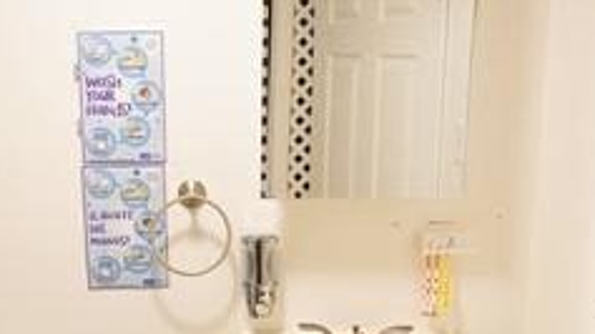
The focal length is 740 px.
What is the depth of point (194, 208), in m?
1.649
